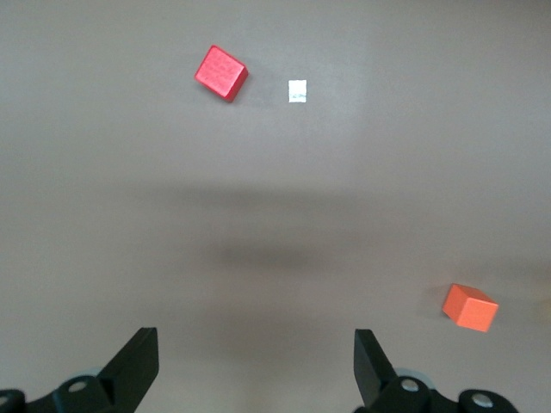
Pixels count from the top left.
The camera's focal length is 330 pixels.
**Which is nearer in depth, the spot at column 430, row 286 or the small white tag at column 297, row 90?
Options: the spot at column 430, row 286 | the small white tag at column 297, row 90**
the small white tag at column 297, row 90

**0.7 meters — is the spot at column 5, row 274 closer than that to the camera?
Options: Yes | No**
Yes

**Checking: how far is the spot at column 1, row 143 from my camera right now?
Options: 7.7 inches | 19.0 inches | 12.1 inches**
19.0 inches

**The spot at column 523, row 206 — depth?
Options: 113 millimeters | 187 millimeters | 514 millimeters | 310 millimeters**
514 millimeters

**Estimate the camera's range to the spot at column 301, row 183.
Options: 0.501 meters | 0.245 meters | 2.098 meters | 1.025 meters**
0.501 meters

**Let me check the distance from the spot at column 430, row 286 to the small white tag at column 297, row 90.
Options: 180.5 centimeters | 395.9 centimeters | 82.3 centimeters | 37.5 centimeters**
37.5 centimeters

